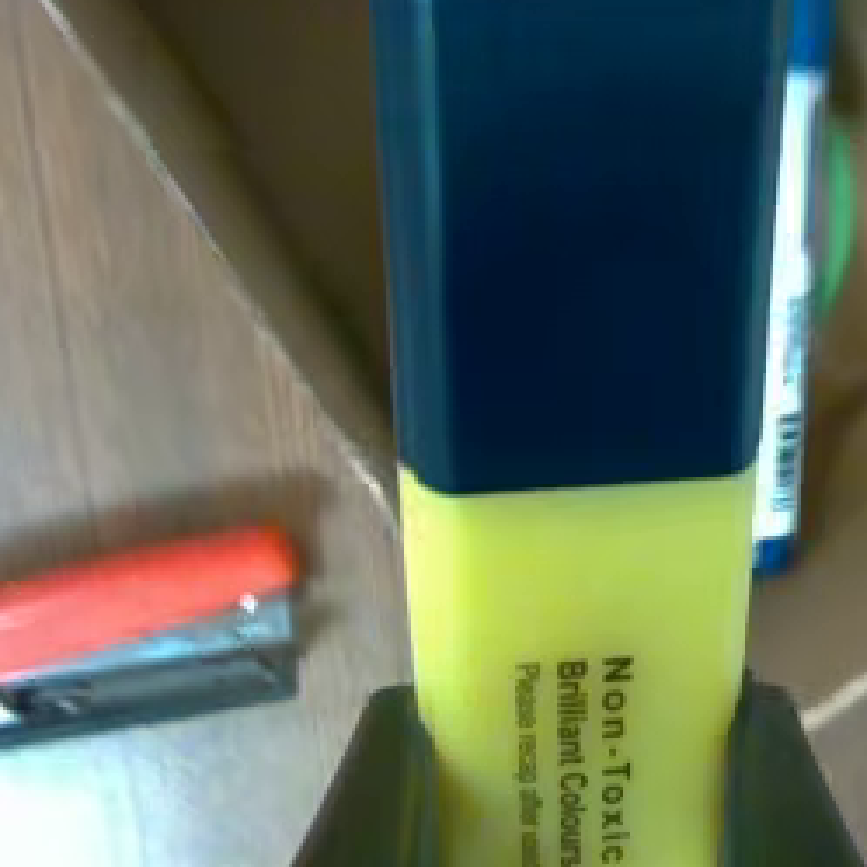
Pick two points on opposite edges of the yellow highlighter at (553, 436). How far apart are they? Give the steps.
Physical size ≈ 2.3 cm
Opposite edges: (398, 436), (757, 436)
Size in pixels = 757 - 398 = 359 px
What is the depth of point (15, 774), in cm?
27.4
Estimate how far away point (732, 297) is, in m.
0.070
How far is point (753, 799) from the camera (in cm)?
7.0
